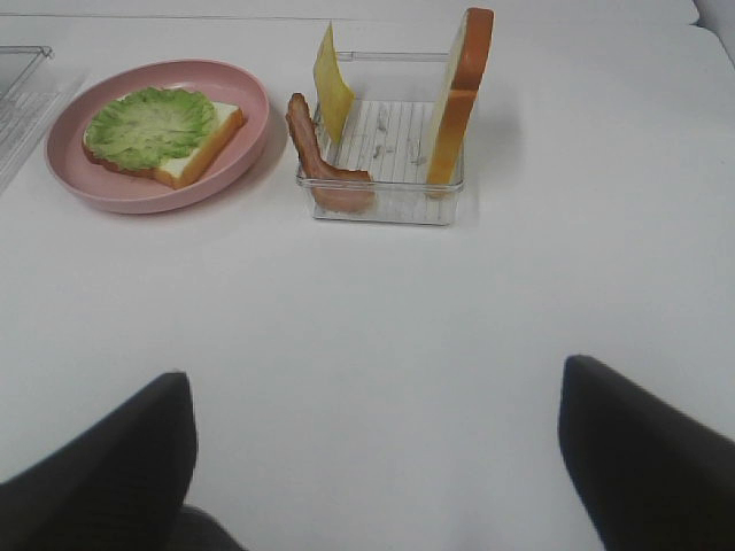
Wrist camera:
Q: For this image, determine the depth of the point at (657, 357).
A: 15 in.
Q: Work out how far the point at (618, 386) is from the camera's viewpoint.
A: 4 in.
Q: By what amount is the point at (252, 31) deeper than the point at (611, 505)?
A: 23 in.
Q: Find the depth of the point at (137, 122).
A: 21 in.
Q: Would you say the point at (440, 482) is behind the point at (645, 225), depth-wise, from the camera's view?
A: No.
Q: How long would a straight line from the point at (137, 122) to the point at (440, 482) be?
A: 17 in.
